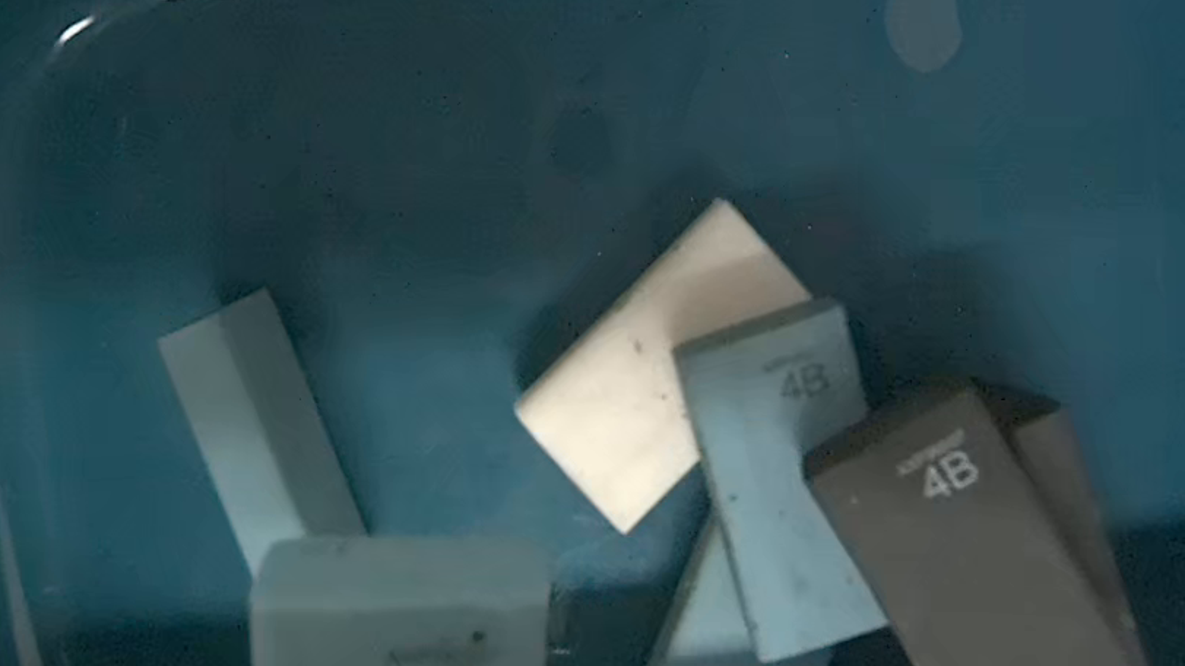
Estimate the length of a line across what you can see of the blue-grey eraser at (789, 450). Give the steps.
Real size ~ 4.6 cm
Edge pixels: (755, 320), (841, 640)
Size in pixels = sqrt((841 - 755)**2 + (640 - 320)**2) = 331 px
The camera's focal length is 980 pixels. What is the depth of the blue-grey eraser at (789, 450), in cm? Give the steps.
Depth = focal length * real size / size in pixels = 980 * 4.6 / 331 = 13.6 cm
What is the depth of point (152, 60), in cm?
15.2
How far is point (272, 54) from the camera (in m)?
0.152
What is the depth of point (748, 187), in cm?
15.5
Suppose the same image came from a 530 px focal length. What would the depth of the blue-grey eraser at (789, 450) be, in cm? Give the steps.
Depth = focal length * real size / size in pixels = 530 * 4.6 / 331 = 7.4 cm
